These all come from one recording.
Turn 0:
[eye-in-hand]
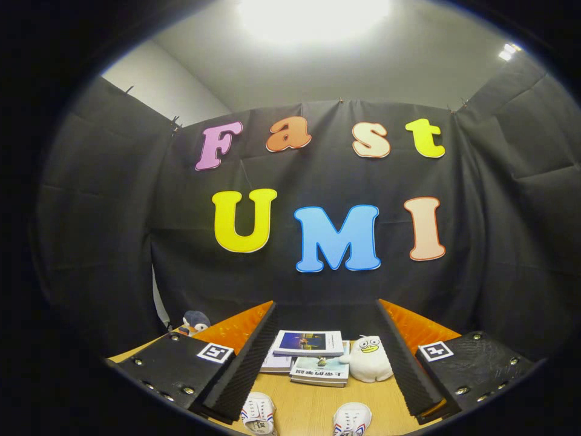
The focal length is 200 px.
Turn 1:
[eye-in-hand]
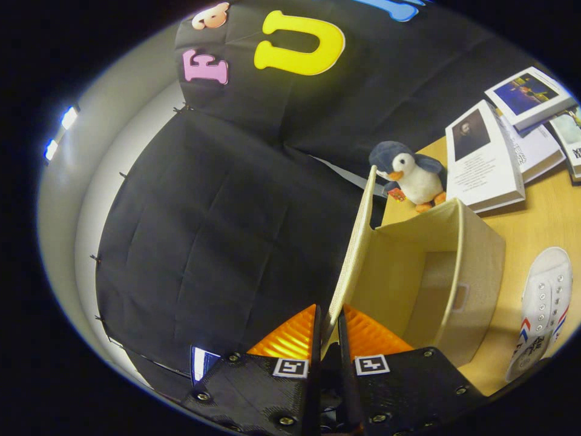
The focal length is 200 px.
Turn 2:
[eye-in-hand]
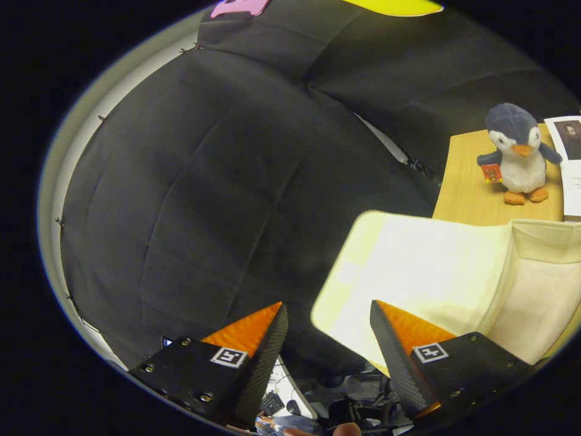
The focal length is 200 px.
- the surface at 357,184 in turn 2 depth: 75.6 centimetres
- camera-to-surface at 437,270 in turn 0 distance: 63.5 centimetres
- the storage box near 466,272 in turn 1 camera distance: 12.8 centimetres
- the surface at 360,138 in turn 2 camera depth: 73.8 centimetres
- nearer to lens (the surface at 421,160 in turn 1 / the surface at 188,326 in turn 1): the surface at 421,160 in turn 1
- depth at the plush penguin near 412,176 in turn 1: 37.0 centimetres
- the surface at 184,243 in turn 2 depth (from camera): 59.3 centimetres
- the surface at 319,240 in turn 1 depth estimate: 97.9 centimetres
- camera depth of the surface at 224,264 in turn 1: 86.0 centimetres
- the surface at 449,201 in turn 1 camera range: 17.8 centimetres
